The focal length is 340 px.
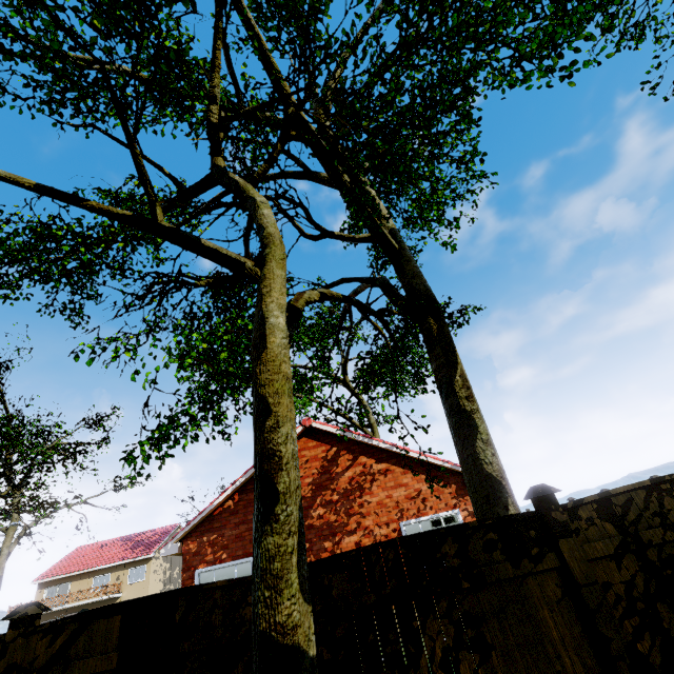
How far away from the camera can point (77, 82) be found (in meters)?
6.09

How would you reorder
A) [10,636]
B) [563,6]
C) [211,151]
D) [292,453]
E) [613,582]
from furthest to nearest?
[563,6], [211,151], [10,636], [613,582], [292,453]

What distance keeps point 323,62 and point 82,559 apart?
177 ft

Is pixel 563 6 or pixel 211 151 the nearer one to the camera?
pixel 211 151

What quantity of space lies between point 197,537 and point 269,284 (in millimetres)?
11683

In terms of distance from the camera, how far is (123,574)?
36594 millimetres

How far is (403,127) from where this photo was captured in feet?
21.5

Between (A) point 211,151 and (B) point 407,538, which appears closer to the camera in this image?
(B) point 407,538

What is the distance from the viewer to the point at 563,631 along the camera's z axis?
322 cm

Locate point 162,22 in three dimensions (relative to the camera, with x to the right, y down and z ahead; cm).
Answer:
(-406, -732, 785)

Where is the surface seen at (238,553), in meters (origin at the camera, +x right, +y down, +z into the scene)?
(-3.32, 7.30, 11.38)

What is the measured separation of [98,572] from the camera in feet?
122

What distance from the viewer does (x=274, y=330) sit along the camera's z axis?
3500 millimetres

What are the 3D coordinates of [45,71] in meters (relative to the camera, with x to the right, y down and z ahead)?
(-5.50, -5.02, 6.37)

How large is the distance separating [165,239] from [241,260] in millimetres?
1226

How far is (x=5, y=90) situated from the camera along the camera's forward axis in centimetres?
647

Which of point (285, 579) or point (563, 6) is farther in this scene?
point (563, 6)

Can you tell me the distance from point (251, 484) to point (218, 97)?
11.8 m

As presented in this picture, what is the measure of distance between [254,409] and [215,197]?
16.3 m

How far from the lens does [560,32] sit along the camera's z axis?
841 cm

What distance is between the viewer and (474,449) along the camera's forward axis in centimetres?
718

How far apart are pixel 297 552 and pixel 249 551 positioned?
10873 millimetres

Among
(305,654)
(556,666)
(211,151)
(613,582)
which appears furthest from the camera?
(211,151)
